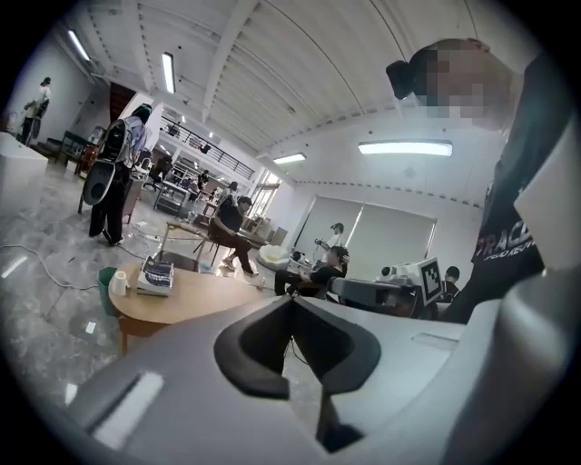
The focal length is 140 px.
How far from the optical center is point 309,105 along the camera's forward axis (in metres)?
1.686

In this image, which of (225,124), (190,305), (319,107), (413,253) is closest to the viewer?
(190,305)

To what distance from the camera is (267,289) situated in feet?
7.175

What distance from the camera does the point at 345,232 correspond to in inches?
141.93

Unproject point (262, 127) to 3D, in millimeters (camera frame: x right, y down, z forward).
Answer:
(-627, -2411, 2721)

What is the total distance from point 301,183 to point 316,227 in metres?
1.989

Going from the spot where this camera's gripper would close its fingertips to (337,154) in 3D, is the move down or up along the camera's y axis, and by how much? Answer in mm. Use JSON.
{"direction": "up", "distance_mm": 1683}

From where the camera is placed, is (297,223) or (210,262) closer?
(210,262)

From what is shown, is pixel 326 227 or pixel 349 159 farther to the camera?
pixel 326 227

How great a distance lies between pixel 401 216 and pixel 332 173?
2072 millimetres

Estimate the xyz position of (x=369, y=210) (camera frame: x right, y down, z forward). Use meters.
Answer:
(2.087, -0.542, 3.293)

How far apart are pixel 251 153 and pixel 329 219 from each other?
3264 mm

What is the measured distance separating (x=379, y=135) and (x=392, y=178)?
117.3cm

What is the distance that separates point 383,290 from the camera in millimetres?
163

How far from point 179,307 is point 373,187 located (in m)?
4.097

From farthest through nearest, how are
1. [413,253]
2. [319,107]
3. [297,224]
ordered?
[297,224], [413,253], [319,107]

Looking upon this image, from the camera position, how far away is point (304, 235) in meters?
4.638

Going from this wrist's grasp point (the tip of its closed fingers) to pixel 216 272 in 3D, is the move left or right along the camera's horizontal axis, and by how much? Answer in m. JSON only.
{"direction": "left", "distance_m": 1.134}

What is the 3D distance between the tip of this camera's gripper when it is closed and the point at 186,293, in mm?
910

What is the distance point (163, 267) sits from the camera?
2.122ft

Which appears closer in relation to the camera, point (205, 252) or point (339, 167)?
point (205, 252)

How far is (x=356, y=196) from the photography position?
3.503 metres

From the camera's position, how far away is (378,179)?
2.698 meters

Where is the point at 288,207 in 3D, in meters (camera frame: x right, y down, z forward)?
(-0.059, -0.913, 5.302)

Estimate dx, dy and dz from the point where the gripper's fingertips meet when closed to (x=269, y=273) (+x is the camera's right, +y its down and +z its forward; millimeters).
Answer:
(-473, 922, 2885)

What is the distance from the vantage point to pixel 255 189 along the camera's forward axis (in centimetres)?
604.5

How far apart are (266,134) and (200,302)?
3.649 m
